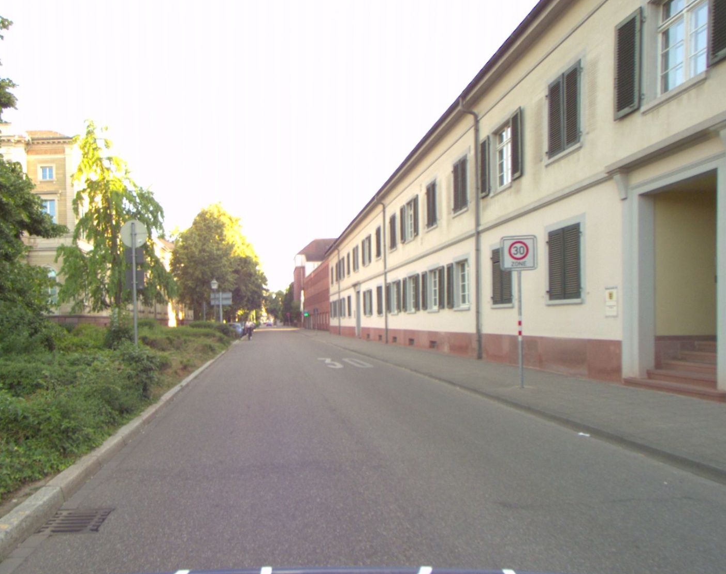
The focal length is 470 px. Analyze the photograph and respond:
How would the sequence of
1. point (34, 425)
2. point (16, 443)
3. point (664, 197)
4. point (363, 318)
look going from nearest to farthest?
point (16, 443) < point (34, 425) < point (664, 197) < point (363, 318)

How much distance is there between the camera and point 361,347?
26102 mm

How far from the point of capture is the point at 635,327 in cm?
977

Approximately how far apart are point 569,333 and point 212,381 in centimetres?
881

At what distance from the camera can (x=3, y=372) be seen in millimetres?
6208

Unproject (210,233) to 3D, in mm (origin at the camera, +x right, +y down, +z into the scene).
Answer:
(-16690, -5801, 49188)

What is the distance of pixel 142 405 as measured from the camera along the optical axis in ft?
25.0

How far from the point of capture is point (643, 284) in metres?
9.73

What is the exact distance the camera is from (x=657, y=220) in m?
9.84

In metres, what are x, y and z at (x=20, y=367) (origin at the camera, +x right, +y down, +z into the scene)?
(-6.21, 1.43, 7.39)

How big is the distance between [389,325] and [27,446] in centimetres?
2313

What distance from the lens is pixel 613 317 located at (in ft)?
33.8

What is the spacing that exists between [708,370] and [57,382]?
10879mm

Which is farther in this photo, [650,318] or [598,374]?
[598,374]

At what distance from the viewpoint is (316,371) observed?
14801mm

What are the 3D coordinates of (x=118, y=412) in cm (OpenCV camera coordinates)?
(-367, 186, 633)

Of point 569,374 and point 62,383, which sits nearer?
point 62,383

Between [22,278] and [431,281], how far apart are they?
15267 millimetres

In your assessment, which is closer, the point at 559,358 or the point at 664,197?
the point at 664,197

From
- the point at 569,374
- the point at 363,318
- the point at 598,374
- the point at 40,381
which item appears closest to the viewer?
the point at 40,381

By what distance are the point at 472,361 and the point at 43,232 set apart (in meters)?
13.0

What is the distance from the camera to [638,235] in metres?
9.81

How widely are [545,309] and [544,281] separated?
2.22 ft
